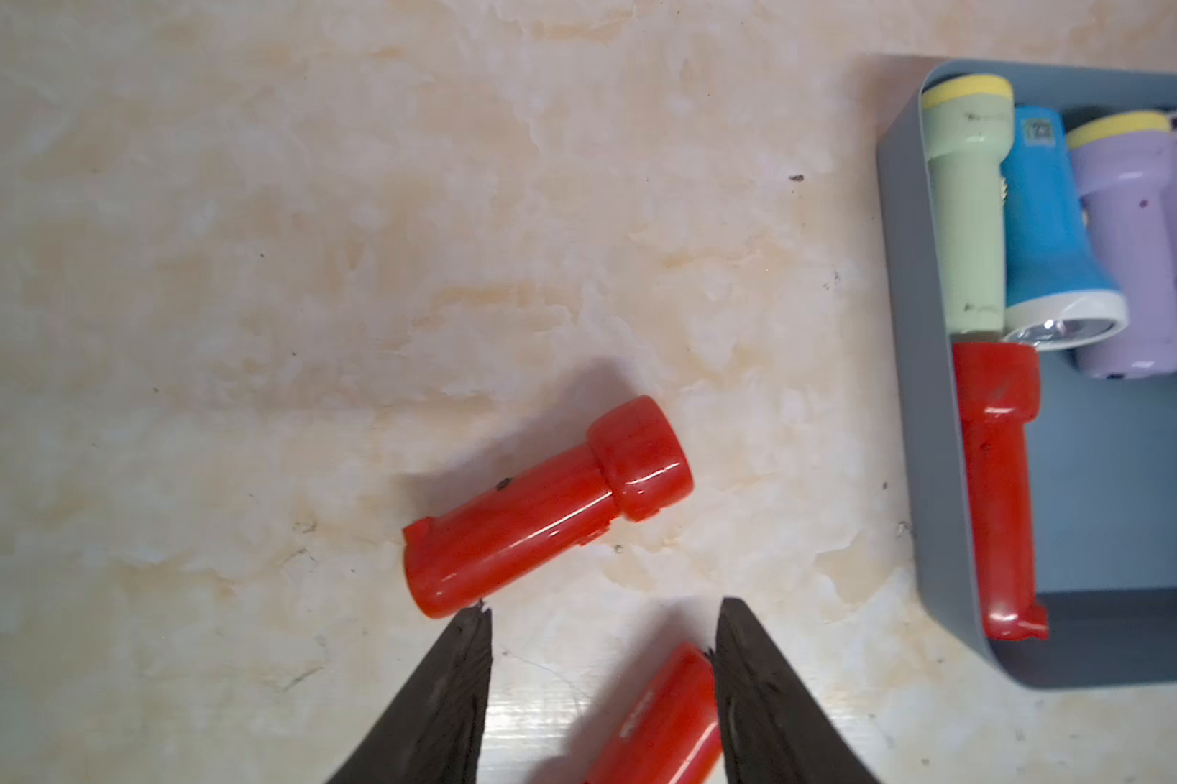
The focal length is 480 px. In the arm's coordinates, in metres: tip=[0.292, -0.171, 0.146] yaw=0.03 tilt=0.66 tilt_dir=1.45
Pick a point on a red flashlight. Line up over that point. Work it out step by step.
Red flashlight: at (625, 472)
Spot straight below the gripper: (566, 544)
Error right in the image ≈ 0.023 m
Error up in the image ≈ 0.026 m
Image right, in the arm's axes = (cos(yaw), sin(yaw)) = (cos(0.03), sin(0.03)) = (1.000, 0.030)
Image up, in the arm's axes = (-sin(yaw), cos(yaw)) = (-0.030, 1.000)
Move = error right × image right + error up × image up = 0.023 × (1.000, 0.030) + 0.026 × (-0.030, 1.000) = (0.022, 0.027) m
Goal = tip + move = (0.292, -0.171) + (0.022, 0.027) = (0.314, -0.144) m
Distance to move = √(0.022² + 0.027²) = 0.035 m
Lined up before the move (within 0.02 m)? 0.035 ≥ 0.02, so no
